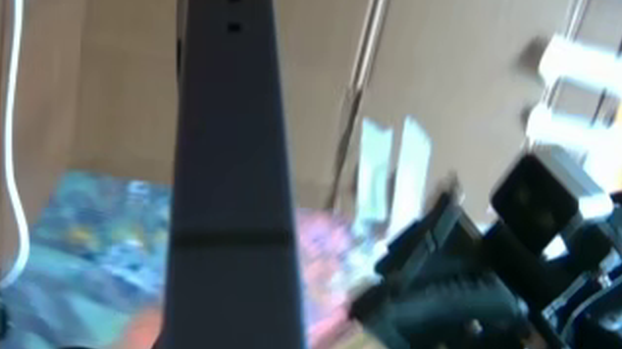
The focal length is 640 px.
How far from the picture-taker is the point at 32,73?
2.245 ft

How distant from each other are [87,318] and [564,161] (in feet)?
3.288

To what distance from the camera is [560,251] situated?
34.0 cm

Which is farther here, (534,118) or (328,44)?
(534,118)

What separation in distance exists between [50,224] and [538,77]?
0.842 metres

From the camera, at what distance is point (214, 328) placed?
6.6cm

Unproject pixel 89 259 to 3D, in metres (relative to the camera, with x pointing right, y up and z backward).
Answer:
(-0.390, -0.149, -1.095)

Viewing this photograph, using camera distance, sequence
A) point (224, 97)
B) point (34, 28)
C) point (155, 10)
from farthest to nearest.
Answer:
1. point (155, 10)
2. point (34, 28)
3. point (224, 97)

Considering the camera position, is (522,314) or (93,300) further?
(93,300)

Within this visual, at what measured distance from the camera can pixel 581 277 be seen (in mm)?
337

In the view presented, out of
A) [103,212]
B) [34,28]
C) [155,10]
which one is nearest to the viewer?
[34,28]

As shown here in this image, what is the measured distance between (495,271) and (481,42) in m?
0.738

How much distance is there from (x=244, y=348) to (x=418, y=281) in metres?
0.258

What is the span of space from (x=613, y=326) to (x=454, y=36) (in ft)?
2.234

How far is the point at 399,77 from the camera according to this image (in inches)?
40.24

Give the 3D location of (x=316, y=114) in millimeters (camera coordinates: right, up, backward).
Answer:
(6, 98, -1030)

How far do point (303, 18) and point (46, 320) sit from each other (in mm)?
705

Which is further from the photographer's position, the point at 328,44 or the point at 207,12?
the point at 328,44

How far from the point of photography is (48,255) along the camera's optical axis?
42.52 inches

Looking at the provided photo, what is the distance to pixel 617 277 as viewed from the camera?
35.1 cm

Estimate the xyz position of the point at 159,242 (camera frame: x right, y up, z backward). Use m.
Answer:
(-0.265, -0.117, -1.100)

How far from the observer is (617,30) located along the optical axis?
1037 millimetres

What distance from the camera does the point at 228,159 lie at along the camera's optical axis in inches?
3.15
